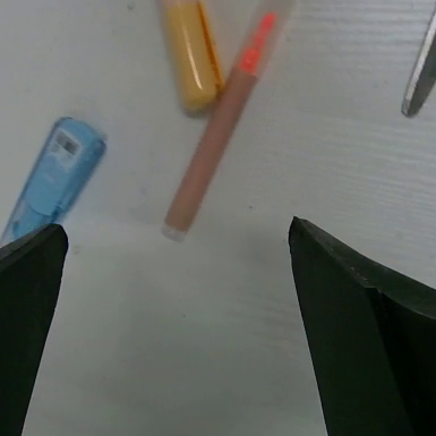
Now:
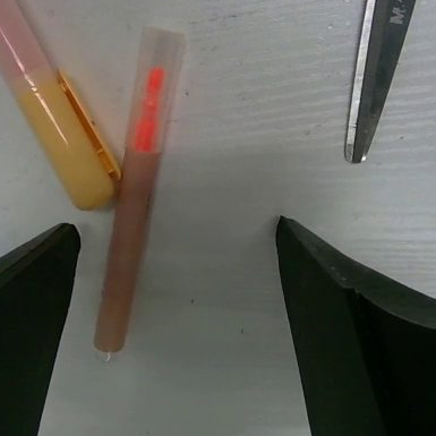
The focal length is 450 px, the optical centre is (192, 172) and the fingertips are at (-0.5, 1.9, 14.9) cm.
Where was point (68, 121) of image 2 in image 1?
[196, 39]
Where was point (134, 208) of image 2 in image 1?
[226, 117]
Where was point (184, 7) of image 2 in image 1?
out of view
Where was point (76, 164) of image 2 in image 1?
[194, 69]
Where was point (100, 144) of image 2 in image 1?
[214, 60]
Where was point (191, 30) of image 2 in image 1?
out of view
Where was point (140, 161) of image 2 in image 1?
[241, 80]
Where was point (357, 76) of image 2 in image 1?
[425, 46]
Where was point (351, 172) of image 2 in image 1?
[403, 123]
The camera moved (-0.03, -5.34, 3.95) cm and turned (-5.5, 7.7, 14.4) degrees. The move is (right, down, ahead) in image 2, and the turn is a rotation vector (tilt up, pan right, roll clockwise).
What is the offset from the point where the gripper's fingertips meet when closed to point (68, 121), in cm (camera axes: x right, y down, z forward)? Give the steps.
In image 1: (196, 39)
Lens distortion: small
With the camera's turn undone = (196, 39) rotated by (5.5, -7.7, -14.4) degrees = (94, 0)
Disparity in y = 0 - 121 = -121 px
Pixels from centre = 0 - 172 = -172 px
Depth = (focal length * move down - pixels from centre * move ahead) / disparity = (450 * (-5.34) - (-172) * 3.95) / (-121) = (-2403 - (-679.4)) / (-121) = -1723.6 / (-121) = 14.2 cm
Right of the camera = (x - centre x) * depth / focal length = (68 - 192) * 14.2 / 450 = -3.9 cm
Down from the camera = (y - centre y) * depth / focal length = (121 - 172) * 14.2 / 450 = -1.6 cm
Offset = (right, down, depth) - fingertips = (-3.9, -1.6, 14.2) - (-0.5, 1.9, 14.9) = (-3.4, -3.5, -0.7) cm
Between the fingers? no
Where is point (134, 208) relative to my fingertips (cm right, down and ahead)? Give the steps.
In image 1: (226, 117)
Lens distortion: small
With the camera's turn undone = (226, 117) rotated by (5.5, -7.7, -14.4) degrees = (146, 74)
Disparity in y = 74 - 208 = -134 px
Pixels from centre = 74 - 172 = -98 px
Depth = (focal length * move down - pixels from centre * move ahead) / disparity = (450 * (-5.34) - (-98) * 3.95) / (-134) = (-2403 - (-387.1)) / (-134) = -2015.9 / (-134) = 15.0 cm
Right of the camera = (x - centre x) * depth / focal length = (134 - 192) * 15.0 / 450 = -1.9 cm
Down from the camera = (y - centre y) * depth / focal length = (208 - 172) * 15.0 / 450 = 1.2 cm
Offset = (right, down, depth) - fingertips = (-1.9, 1.2, 15.0) - (-0.5, 1.9, 14.9) = (-1.4, -0.7, 0.1) cm
Between the fingers? maybe
